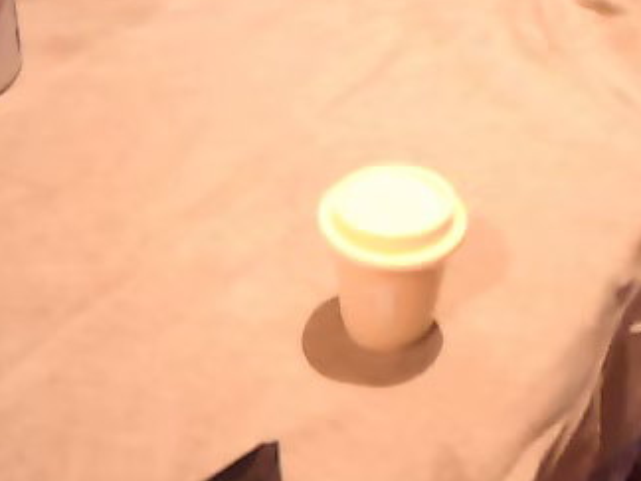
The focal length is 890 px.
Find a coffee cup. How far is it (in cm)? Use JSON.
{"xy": [392, 220], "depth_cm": 21.1}
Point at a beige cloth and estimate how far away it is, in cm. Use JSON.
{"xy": [58, 295], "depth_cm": 24.1}
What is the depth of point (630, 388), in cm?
32.8
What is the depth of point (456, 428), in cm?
21.9
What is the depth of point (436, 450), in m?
0.214
